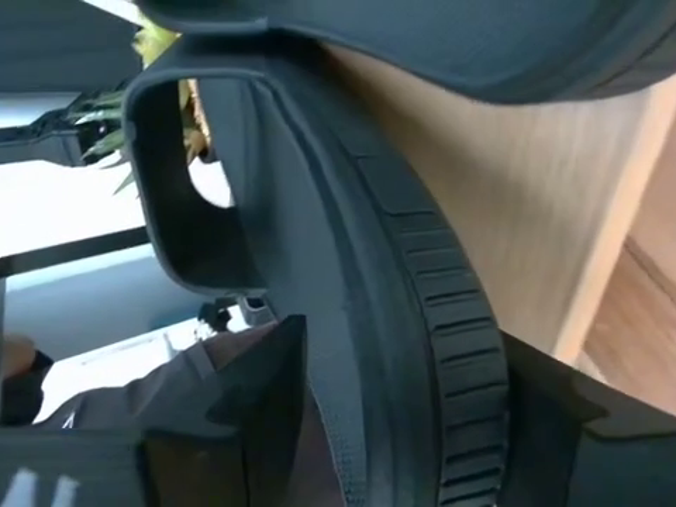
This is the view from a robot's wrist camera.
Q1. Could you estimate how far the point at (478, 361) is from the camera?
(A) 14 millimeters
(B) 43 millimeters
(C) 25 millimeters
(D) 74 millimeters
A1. (D)

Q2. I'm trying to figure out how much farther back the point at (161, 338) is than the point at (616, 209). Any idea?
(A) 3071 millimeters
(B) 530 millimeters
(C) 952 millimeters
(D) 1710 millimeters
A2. (A)

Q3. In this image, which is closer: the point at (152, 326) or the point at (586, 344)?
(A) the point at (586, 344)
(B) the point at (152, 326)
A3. (A)

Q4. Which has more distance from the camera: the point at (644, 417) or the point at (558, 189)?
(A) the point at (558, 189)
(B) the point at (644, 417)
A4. (A)

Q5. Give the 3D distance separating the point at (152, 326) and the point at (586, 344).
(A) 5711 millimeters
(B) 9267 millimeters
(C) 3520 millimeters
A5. (C)

